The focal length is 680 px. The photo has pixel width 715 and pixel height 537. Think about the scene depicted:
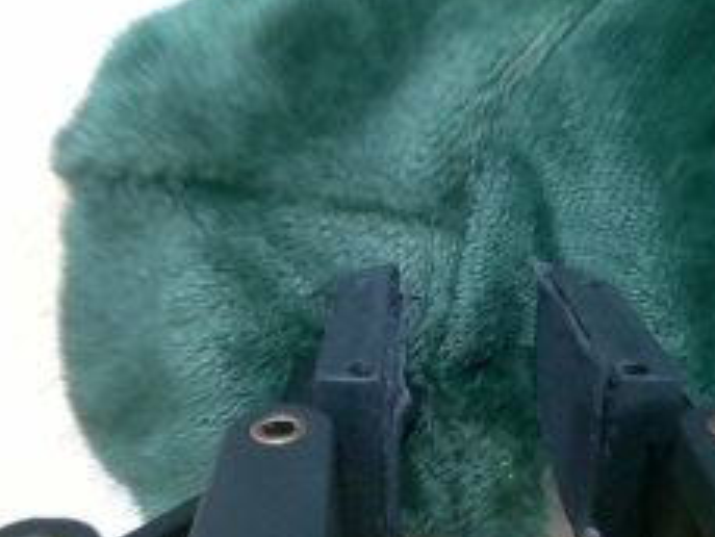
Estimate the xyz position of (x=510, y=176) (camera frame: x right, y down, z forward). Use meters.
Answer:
(0.023, -0.014, 0.100)

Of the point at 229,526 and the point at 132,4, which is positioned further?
the point at 132,4

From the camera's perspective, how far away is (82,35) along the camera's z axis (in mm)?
181

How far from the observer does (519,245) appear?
3.94 inches

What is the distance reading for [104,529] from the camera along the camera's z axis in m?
0.119

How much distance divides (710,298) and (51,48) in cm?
16.5

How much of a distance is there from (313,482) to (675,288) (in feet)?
0.223

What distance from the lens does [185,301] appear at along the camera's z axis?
99 millimetres

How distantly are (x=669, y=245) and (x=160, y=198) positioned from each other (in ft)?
0.251

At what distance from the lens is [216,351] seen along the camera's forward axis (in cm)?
9.7

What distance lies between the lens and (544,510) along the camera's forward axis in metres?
0.110

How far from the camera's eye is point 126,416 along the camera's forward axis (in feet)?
0.335

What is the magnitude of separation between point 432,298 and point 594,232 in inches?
1.04

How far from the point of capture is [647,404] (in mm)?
71

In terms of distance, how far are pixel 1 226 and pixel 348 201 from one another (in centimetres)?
9.2

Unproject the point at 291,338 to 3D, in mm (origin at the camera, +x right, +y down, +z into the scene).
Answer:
(-9, 10, 98)

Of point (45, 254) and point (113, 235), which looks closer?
point (113, 235)

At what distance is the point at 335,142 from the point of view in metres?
0.103

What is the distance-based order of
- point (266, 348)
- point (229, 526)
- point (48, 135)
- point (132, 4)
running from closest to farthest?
1. point (229, 526)
2. point (266, 348)
3. point (48, 135)
4. point (132, 4)

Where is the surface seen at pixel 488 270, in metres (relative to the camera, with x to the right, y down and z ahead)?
(0.019, 0.000, 0.099)

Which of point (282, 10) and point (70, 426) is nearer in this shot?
point (282, 10)

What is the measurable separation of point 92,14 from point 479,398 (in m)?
0.150

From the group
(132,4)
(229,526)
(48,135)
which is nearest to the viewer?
(229,526)
